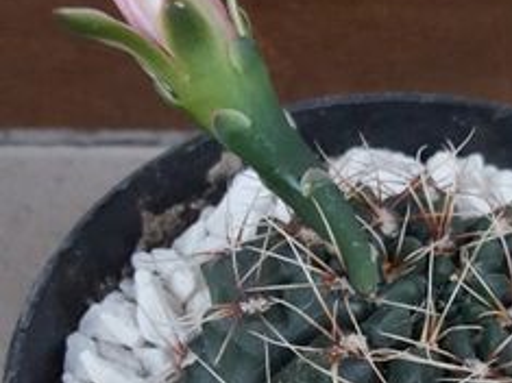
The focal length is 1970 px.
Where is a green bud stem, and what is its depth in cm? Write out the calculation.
Location: (293, 168)
Endpoints: (232, 48), (375, 290)
Size in the image = sqrt((375 - 232)**2 + (290 - 48)**2) = 281 px
Actual size ~ 3.5 cm
Distance from the camera = focal length * actual size / size in the image = 1970 * 3.5 / 281 = 24.5 cm
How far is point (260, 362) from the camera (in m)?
0.270
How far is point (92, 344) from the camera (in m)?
0.308
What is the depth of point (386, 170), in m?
0.311
